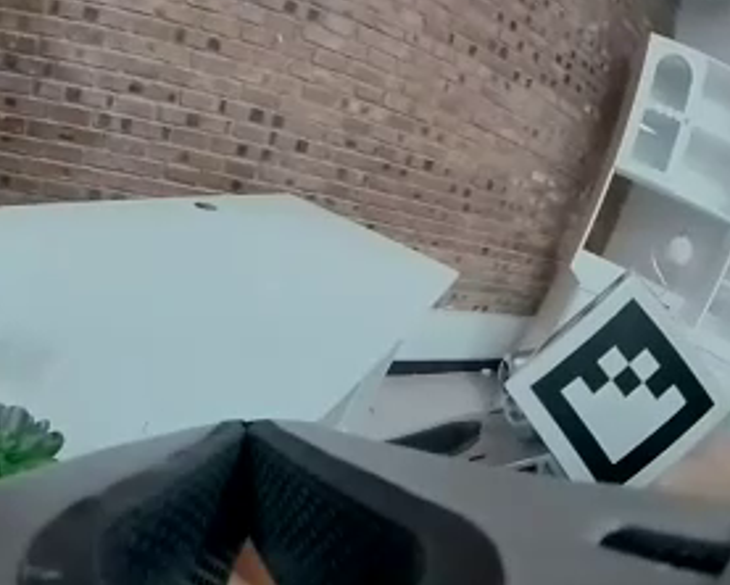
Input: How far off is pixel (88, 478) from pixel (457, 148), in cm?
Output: Best guess: 171.2 centimeters.
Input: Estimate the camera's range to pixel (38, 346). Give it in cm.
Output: I'd say 30.3 centimeters.
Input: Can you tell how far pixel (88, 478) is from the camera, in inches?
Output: Depth: 2.6 inches.
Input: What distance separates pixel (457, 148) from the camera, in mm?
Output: That's 1603 millimeters.
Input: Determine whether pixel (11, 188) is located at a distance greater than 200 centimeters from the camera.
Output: No.
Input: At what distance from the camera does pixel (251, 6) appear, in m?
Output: Roughly 0.953 meters from the viewpoint.
